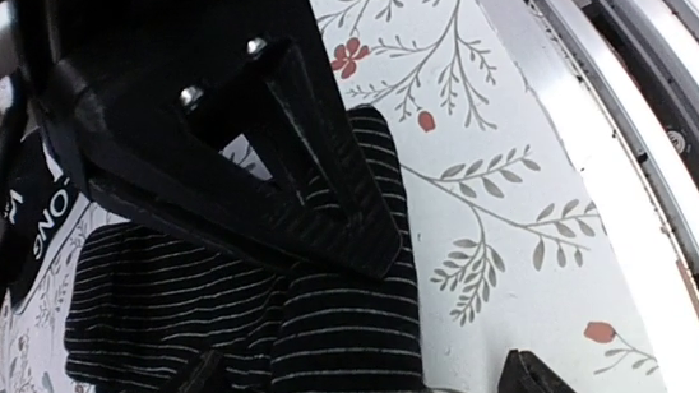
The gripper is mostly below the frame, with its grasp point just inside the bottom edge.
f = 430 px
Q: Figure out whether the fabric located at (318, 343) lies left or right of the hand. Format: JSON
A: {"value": "left"}
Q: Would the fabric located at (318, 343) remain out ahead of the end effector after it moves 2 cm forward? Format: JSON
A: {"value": false}
